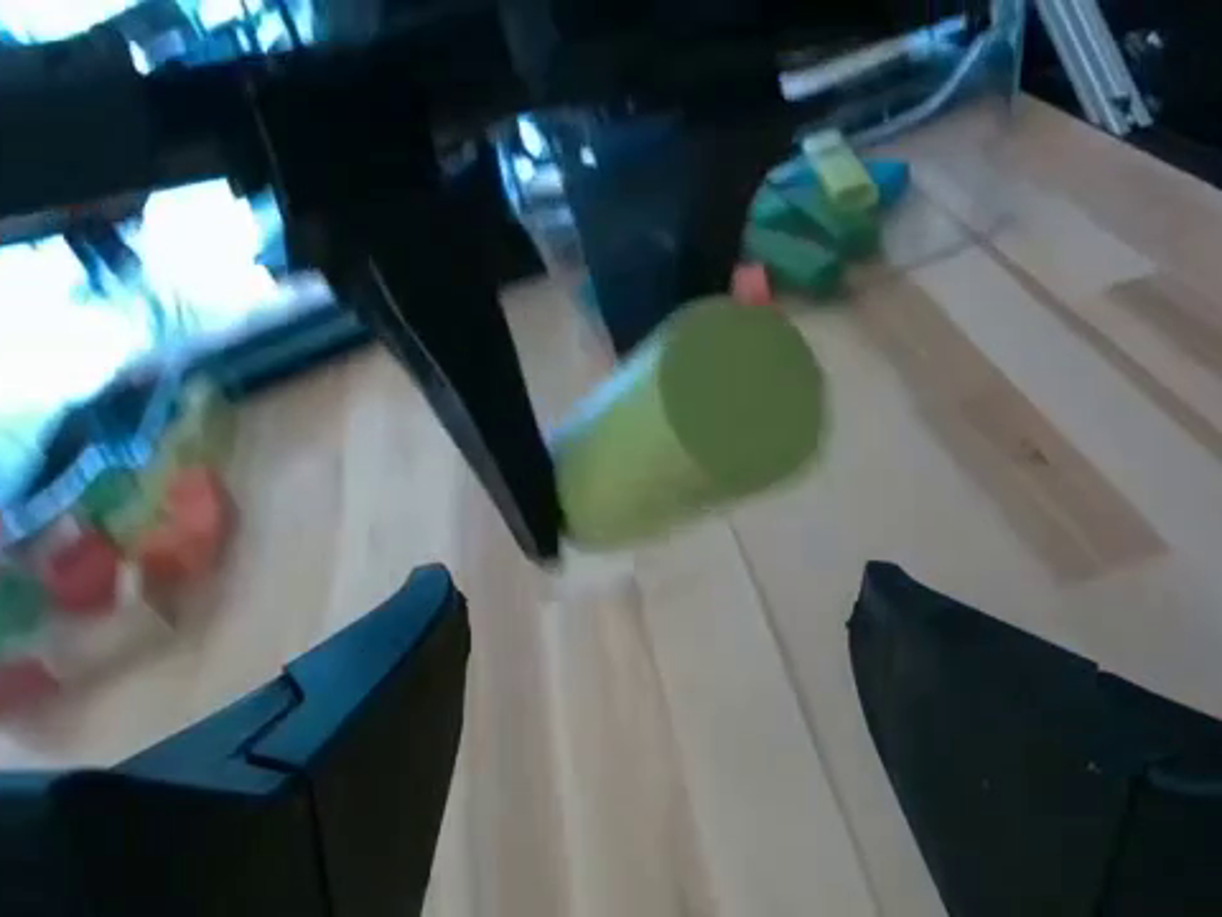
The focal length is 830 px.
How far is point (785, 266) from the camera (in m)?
0.446
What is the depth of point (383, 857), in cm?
7.3
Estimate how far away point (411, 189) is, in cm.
12.1
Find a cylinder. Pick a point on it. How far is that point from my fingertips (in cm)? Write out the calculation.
Where the fingertips would meet: at (657, 611), depth: about 11.0 cm
Cylinder: at (698, 424), depth: about 11.8 cm
Forward = object depth - fingertip depth = 11.8 - 11.0 = 0.8 cm
Right of the fingertips: about 0.7 cm
Down from the fingertips: about -2.5 cm
Distance = sqrt(forward^2 + right^2 + down^2) = sqrt(0.8^2 + 0.7^2 + (-2.5)^2) = 2.7 cm
